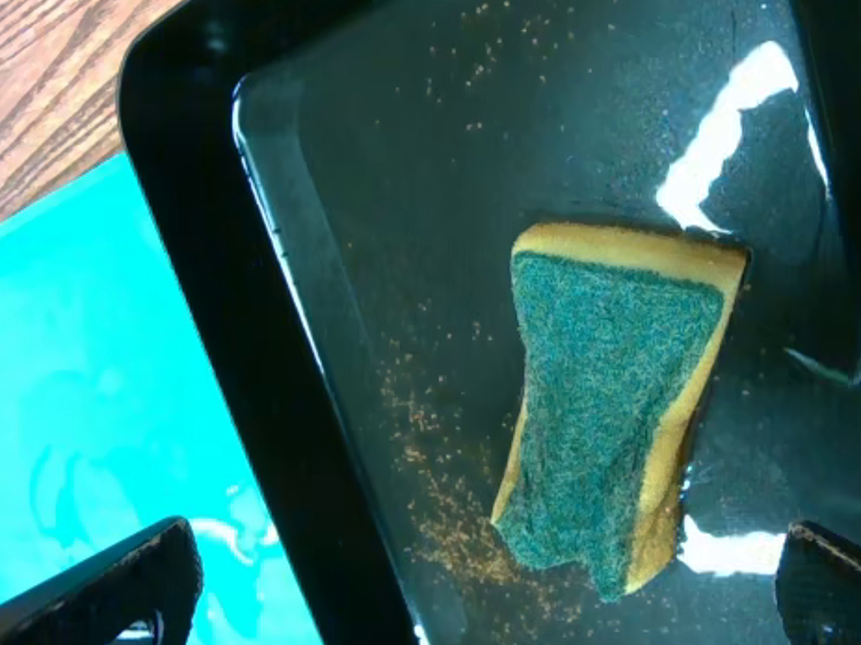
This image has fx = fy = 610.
Prompt: Which way, up or down in its own camera frame, should the end effector shift to point directly at the black tray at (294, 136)?
Response: up

Prompt: Fingertips: closer than 100 millimeters to the sponge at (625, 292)?
Response: yes

Prompt: left shift needed to align gripper with the black tray?
Response: yes

Prompt: Is the black tray beyond where the jaws end up after a 300 millimeters advance along their pointing direction?
Response: no

